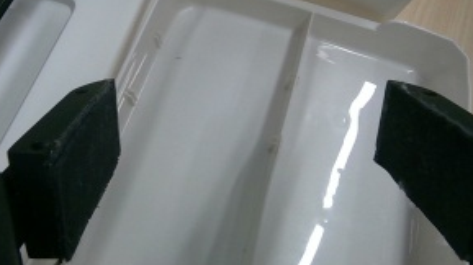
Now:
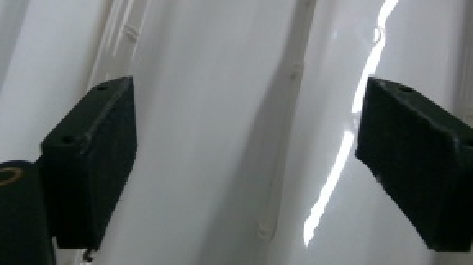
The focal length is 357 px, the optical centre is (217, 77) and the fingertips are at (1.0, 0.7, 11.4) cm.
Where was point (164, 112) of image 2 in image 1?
[151, 172]
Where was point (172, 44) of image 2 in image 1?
[166, 112]
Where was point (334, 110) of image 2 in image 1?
[305, 185]
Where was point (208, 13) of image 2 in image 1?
[200, 88]
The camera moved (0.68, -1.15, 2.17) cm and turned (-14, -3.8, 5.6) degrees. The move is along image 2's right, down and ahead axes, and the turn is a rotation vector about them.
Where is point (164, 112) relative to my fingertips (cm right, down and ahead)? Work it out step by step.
Match in image 1: (151, 172)
Lens distortion: small
Without the rotation = (151, 172) rotated by (14, 3.8, -5.6) degrees = (182, 87)
Parallax in y = 87 - 112 = -25 px
Pixels from centre = 87 - 77 = 10 px
Depth = (focal length · move down - pixels from centre · move ahead) / parallax = (357 · (-1.15) - 10 · 2.17) / (-25) = (-410.55 - 21.7) / (-25) = -432.25 / (-25) = 17.3 cm
Right of the camera = (x - centre x) · depth / focal length = (164 - 217) · 17.3 / 357 = -2.6 cm
Down from the camera = (y - centre y) · depth / focal length = (112 - 77) · 17.3 / 357 = 1.7 cm
Offset = (right, down, depth) - fingertips = (-2.6, 1.7, 17.3) - (1.0, 0.7, 11.4) = (-3.6, 1.0, 5.9) cm
Between the fingers? no
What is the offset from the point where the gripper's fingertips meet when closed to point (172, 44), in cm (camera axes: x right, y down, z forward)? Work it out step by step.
Match in image 1: (166, 112)
Lens distortion: small
Without the rotation = (166, 112) rotated by (14, 3.8, -5.6) degrees = (189, 28)
Parallax in x = 189 - 172 = 17 px
Pixels from centre = 189 - 217 = -28 px
Depth = (focal length · move right - pixels from centre · move ahead) / parallax = (357 · 0.68 - (-28) · 2.17) / 17 = (242.76 - (-60.76)) / 17 = 303.52 / 17 = 17.9 cm
Right of the camera = (x - centre x) · depth / focal length = (172 - 217) · 17.9 / 357 = -2.3 cm
Down from the camera = (y - centre y) · depth / focal length = (44 - 77) · 17.9 / 357 = -1.7 cm
Offset = (right, down, depth) - fingertips = (-2.3, -1.7, 17.9) - (1.0, 0.7, 11.4) = (-3.3, -2.4, 6.5) cm
Between the fingers? no
